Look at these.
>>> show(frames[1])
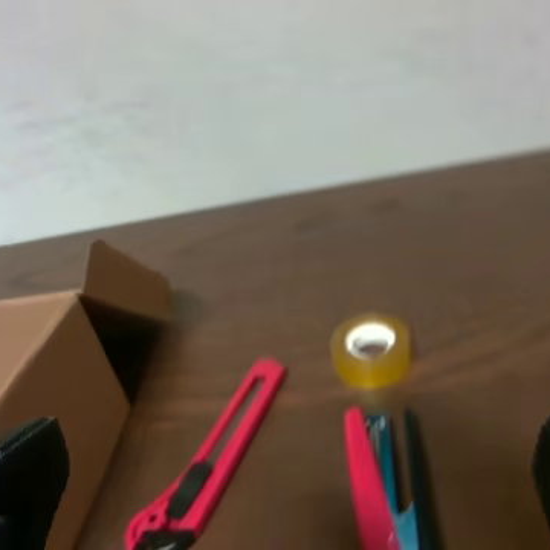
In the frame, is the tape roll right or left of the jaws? Right.
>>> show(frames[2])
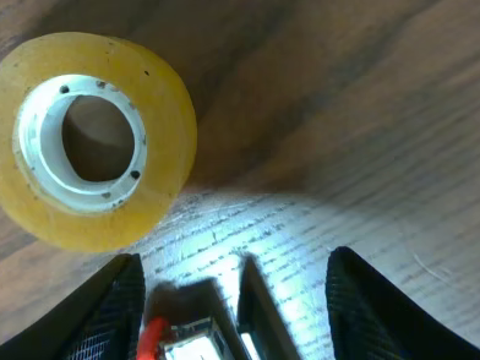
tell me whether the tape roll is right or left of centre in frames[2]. Left.
